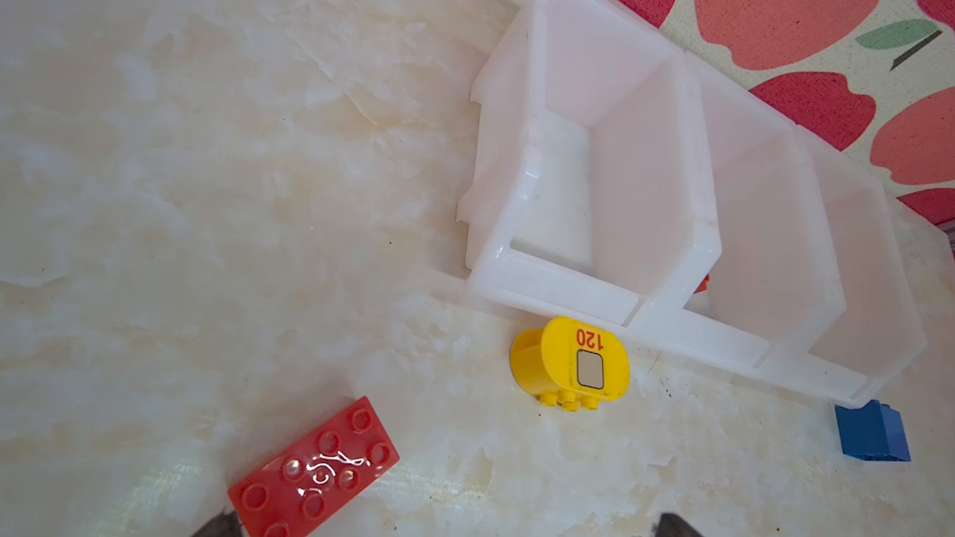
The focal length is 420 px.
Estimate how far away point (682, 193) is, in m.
0.244
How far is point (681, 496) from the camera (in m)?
0.281
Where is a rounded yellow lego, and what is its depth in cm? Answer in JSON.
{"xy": [571, 366], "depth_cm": 23.3}
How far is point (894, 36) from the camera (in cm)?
45.9
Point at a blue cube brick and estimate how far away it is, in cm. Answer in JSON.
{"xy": [869, 427], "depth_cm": 35.9}
